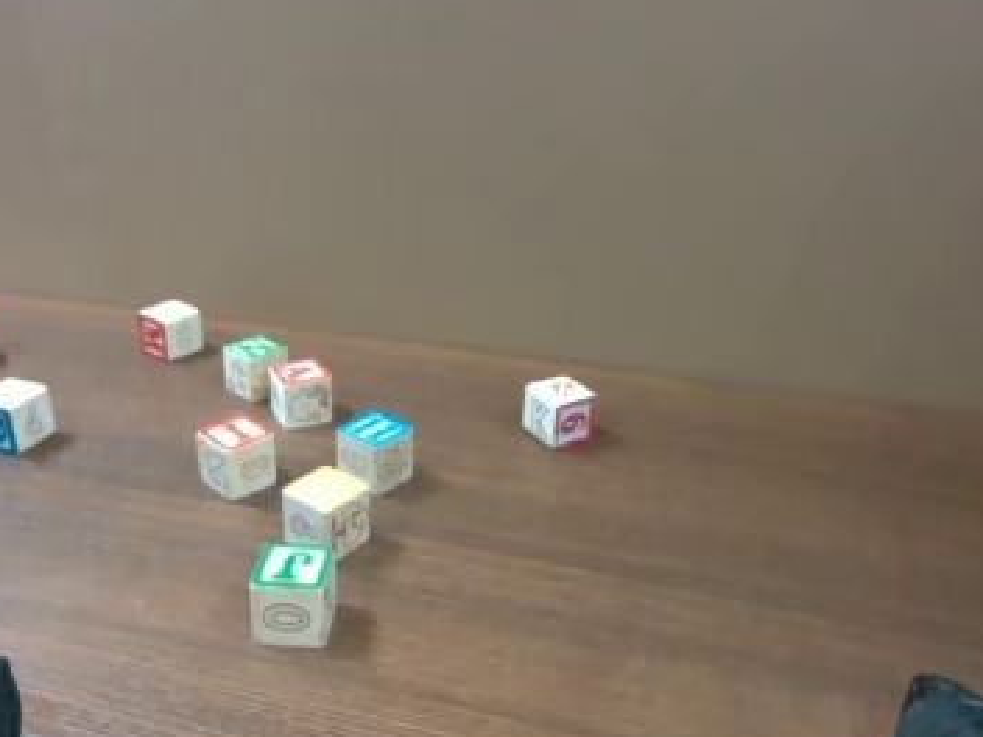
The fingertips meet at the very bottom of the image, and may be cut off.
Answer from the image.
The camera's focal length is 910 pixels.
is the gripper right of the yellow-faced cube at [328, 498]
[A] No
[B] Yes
[B]
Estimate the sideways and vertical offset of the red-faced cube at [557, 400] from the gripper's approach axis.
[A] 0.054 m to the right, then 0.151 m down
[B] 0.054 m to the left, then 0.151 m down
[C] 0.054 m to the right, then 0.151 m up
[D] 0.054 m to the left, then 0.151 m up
[A]
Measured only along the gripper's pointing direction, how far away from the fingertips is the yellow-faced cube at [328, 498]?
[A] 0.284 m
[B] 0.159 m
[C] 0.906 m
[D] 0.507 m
[A]
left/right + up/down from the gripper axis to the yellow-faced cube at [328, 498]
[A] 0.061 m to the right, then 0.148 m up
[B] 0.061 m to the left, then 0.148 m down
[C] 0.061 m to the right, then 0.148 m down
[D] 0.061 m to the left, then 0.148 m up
[B]
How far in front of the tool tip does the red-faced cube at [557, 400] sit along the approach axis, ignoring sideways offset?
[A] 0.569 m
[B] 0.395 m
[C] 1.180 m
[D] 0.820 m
[B]
